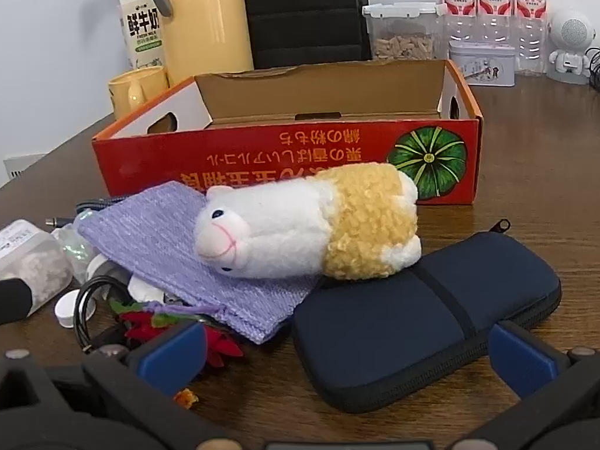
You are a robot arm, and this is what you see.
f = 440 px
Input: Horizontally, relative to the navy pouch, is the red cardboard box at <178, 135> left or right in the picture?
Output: left
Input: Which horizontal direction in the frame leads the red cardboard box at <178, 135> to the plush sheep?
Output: right
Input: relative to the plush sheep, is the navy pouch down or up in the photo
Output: down
